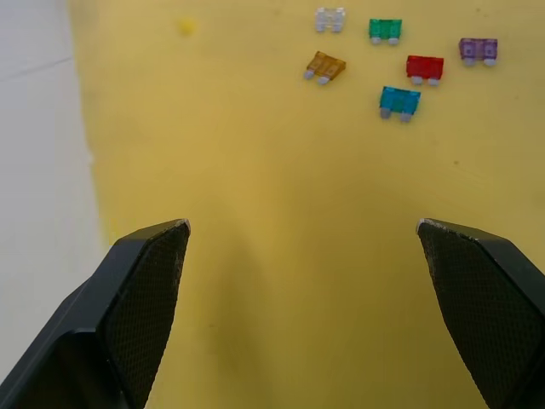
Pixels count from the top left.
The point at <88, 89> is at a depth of 0.210 m.
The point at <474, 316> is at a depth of 0.073 m.
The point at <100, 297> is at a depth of 0.060 m.
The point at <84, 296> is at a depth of 0.060 m.
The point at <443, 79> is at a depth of 0.178 m.
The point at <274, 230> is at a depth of 0.137 m.
